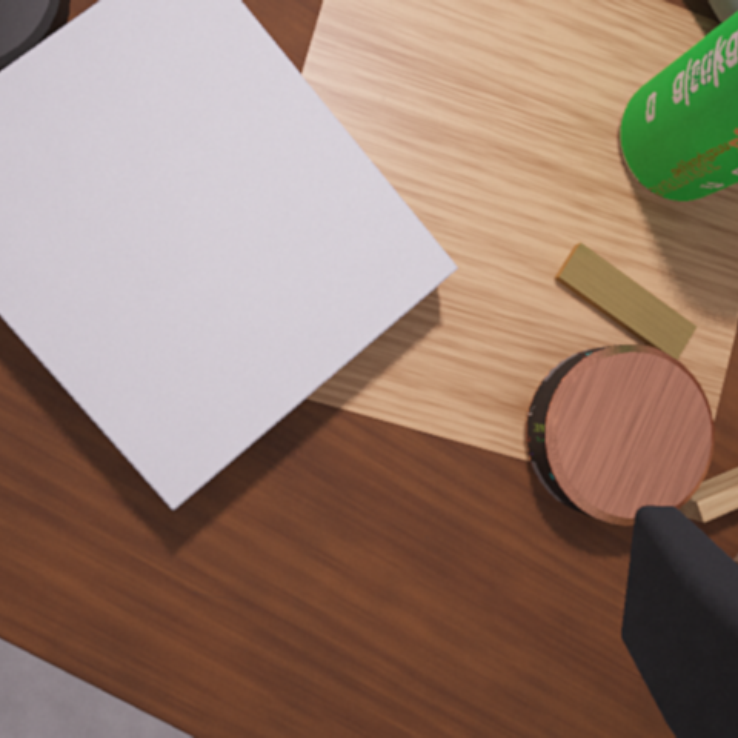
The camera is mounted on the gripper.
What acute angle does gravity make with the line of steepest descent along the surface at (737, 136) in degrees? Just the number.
0
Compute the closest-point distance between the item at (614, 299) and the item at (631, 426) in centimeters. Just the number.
0.8
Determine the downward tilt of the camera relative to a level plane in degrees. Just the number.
81
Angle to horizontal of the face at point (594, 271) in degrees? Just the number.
0
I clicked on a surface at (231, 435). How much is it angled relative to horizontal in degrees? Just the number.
0
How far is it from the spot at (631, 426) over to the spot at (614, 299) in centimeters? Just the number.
6.9
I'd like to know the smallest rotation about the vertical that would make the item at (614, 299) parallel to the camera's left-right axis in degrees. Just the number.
33
